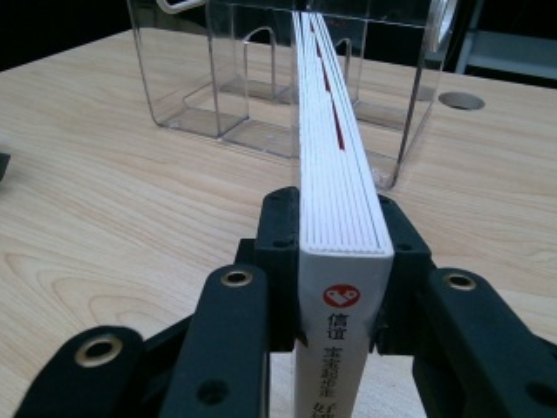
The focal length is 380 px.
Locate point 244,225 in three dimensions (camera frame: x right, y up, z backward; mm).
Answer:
(-23, -11, -260)

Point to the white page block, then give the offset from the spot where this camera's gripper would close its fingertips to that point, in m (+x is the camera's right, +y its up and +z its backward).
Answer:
[336,164], offset (0.001, 0.017, 0.019)

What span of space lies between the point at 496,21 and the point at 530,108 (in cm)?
148.1

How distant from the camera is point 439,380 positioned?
0.067m

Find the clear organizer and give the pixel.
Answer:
(232,79)

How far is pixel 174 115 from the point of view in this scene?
0.389 meters

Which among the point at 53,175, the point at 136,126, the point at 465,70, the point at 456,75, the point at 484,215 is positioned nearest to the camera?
the point at 484,215

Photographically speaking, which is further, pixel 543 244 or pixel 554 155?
pixel 554 155

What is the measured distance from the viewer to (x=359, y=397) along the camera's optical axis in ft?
0.549

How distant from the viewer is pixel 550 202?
269 millimetres

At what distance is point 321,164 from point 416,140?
25.2 centimetres

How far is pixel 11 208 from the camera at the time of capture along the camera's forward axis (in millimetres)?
282

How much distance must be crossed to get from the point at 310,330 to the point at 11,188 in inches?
12.24

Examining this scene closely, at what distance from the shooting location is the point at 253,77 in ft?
1.560

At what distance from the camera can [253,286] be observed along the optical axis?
0.230 ft

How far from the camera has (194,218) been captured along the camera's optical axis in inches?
10.52

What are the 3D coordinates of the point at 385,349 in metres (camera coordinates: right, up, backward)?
(0.024, -0.031, -0.082)

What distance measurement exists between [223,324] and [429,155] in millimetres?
304

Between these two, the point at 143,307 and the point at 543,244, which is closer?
the point at 143,307
